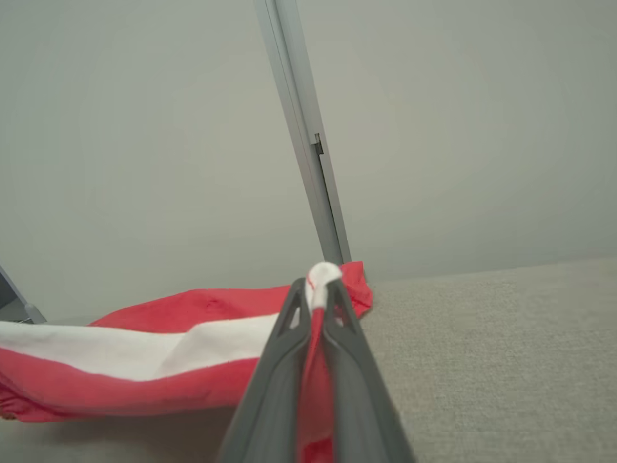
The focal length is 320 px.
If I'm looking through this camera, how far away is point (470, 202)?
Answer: Around 0.540m.
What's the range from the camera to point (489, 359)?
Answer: Around 0.200m.
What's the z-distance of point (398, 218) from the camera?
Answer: Around 0.584m.
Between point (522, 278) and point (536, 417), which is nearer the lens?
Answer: Point (536, 417).
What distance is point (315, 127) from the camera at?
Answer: Around 0.560m.
